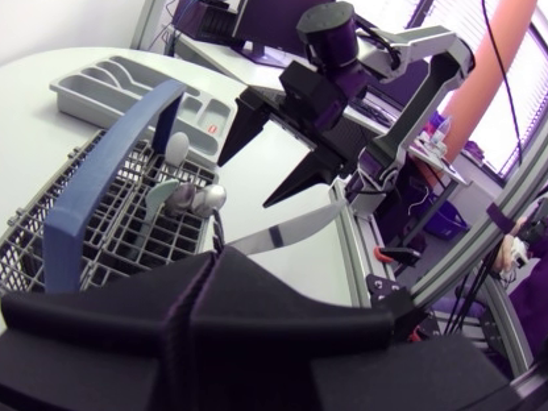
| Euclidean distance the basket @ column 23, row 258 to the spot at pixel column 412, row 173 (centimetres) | 208.0 |
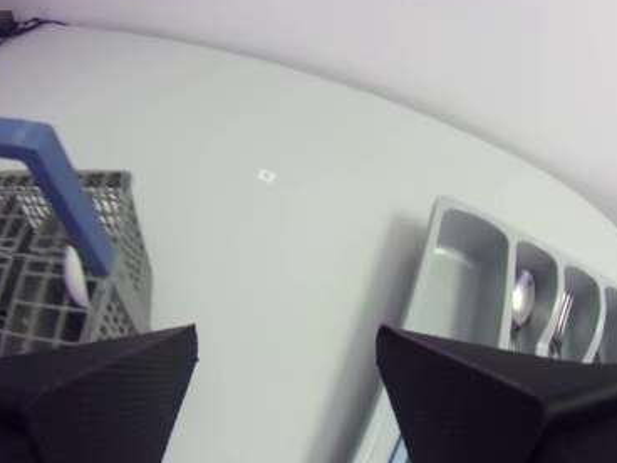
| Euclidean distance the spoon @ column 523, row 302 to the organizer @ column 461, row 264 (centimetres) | 8.0 |
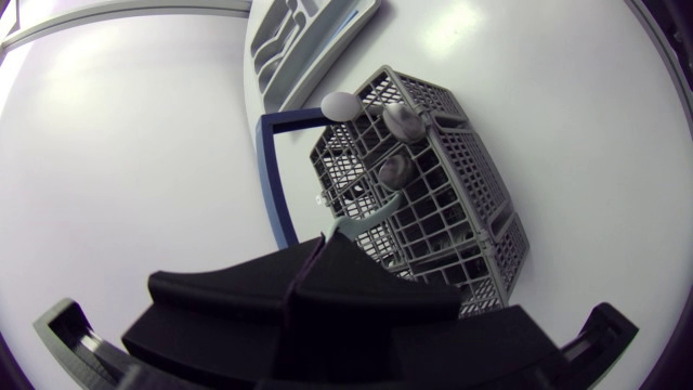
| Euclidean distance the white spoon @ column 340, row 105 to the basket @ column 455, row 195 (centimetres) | 12.0 |
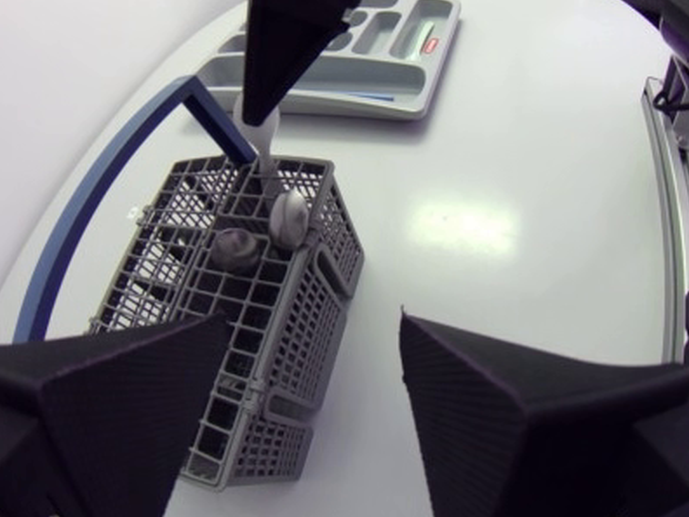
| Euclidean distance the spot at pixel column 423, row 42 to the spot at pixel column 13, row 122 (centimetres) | 69.4 |
